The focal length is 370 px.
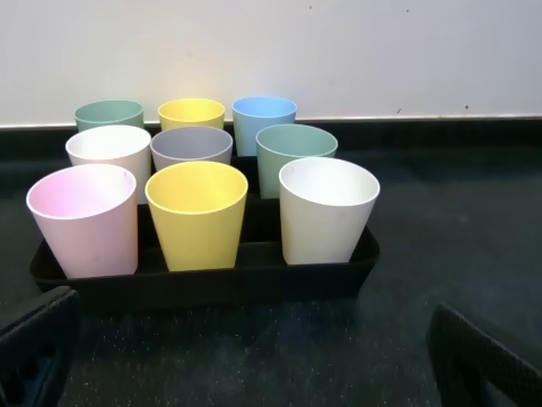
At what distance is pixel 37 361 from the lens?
0.084 meters

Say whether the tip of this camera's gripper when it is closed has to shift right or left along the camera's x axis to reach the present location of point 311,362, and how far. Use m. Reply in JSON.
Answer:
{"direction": "right", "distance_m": 0.035}

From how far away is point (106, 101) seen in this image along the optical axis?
401mm

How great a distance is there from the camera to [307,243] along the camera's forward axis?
0.277 meters

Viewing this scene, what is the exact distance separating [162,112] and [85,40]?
0.413ft

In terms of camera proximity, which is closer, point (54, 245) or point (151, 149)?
point (54, 245)

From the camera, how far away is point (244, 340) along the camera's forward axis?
0.258 m

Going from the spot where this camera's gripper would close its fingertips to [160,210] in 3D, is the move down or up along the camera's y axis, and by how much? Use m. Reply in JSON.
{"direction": "up", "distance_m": 0.031}

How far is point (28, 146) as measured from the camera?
436mm

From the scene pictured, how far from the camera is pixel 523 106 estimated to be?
0.555 metres

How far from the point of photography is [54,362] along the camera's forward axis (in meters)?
0.090

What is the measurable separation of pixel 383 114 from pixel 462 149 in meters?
0.137

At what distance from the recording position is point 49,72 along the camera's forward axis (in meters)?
0.408

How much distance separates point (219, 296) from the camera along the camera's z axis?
27.4cm

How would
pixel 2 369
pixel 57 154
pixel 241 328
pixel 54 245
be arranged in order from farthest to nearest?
pixel 57 154 → pixel 241 328 → pixel 54 245 → pixel 2 369

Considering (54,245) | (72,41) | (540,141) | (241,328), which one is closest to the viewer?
(54,245)

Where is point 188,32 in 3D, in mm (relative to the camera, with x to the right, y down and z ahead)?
(-95, -195, 409)

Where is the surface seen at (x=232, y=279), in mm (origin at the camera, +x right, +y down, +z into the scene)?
(-29, 56, 265)

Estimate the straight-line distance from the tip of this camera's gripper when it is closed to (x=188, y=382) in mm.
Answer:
158

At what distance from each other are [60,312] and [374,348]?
223mm

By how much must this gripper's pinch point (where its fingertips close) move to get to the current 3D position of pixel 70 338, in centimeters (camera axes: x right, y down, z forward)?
(-4.7, 0.2, 0.2)

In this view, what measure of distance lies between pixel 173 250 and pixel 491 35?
19.19 inches

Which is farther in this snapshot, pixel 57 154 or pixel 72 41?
pixel 57 154

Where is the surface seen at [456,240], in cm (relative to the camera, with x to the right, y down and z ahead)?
(18.1, 3.6, 37.7)

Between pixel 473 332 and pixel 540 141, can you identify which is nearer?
pixel 473 332

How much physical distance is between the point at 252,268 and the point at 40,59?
1.178 feet

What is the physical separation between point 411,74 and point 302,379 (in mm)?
413
